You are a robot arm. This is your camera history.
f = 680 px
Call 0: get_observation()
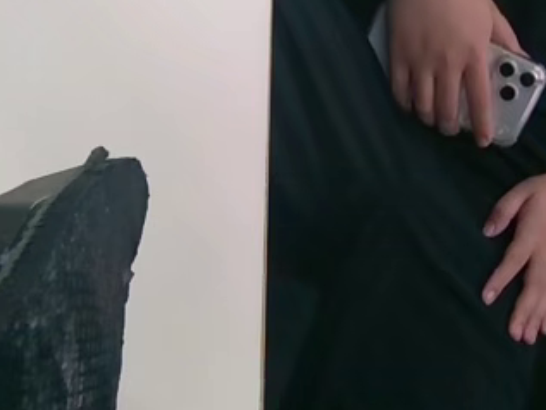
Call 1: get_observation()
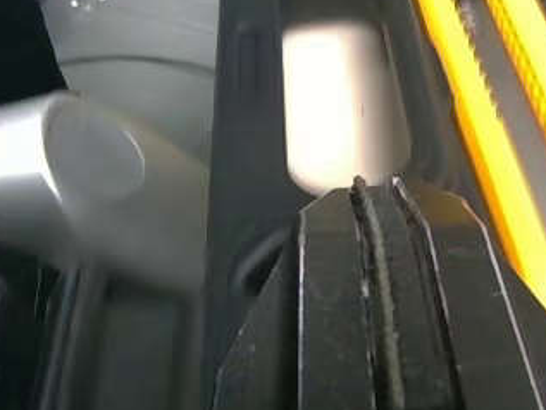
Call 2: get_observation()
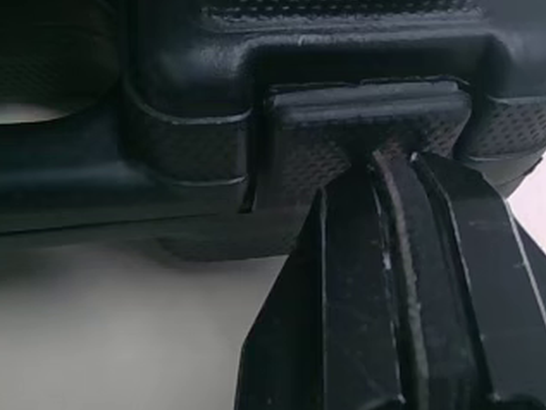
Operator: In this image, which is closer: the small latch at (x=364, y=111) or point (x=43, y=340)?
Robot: The small latch at (x=364, y=111).
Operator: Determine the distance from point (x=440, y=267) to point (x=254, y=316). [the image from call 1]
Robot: 20 millimeters.
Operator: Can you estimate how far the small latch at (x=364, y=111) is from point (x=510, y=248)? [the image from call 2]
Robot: 25 millimeters.
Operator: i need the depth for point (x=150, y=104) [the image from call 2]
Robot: 79 millimeters.
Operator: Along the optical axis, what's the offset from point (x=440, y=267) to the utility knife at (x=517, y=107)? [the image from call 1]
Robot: 73 millimeters.
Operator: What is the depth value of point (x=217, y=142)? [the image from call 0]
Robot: 215 millimeters.
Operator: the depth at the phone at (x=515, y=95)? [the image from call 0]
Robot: 508 millimeters.
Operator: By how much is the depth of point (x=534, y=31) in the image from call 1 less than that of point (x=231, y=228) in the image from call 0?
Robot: 58 millimeters.
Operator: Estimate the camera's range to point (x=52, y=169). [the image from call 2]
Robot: 90 millimeters.
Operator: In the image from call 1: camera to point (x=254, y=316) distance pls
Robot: 71 millimeters.
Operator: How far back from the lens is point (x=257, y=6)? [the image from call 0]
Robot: 257 millimeters.
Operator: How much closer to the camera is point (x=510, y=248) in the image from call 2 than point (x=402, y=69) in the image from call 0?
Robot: 491 millimeters.
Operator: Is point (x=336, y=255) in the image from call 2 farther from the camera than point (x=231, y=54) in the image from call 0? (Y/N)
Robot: N.
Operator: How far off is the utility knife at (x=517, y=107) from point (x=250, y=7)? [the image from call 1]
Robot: 71 millimeters.
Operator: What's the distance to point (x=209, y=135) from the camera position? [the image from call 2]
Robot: 81 millimeters.
